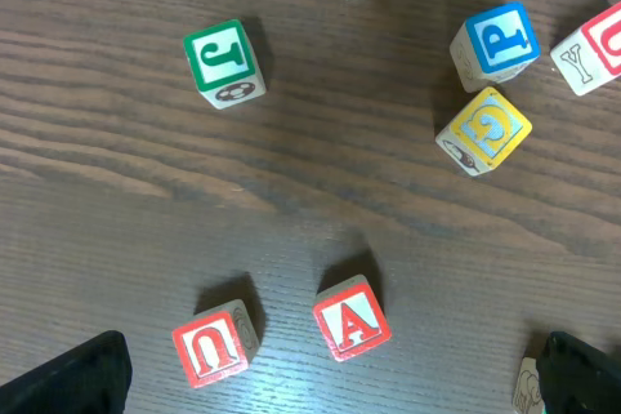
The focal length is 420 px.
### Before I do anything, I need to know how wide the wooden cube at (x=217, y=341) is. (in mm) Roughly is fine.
37 millimeters

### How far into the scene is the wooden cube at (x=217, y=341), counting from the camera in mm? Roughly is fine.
199 millimeters

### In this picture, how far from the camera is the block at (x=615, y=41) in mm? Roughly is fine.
201 millimeters

